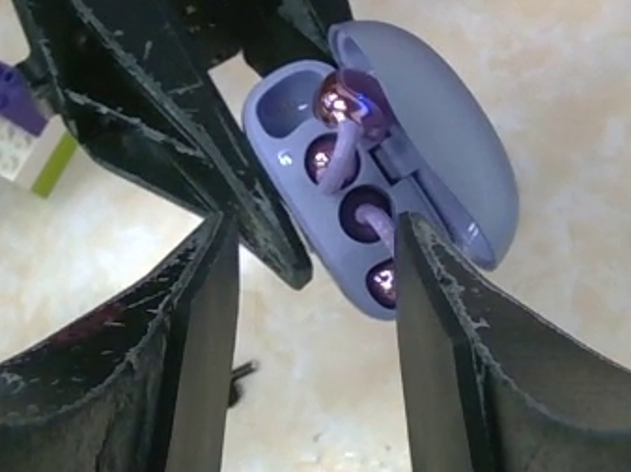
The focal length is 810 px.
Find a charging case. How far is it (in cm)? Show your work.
Location: (439, 170)
Edges: (294, 220), (479, 107)
Apparent size = sqrt((479 - 294)^2 + (220 - 107)^2) = 217 px
Actual size ≈ 4.7 cm
Depth = focal length * actual size / apparent size = 810 * 4.7 / 217 = 17.5 cm
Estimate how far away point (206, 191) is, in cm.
20.7
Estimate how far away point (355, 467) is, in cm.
44.0
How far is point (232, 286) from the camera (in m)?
0.128
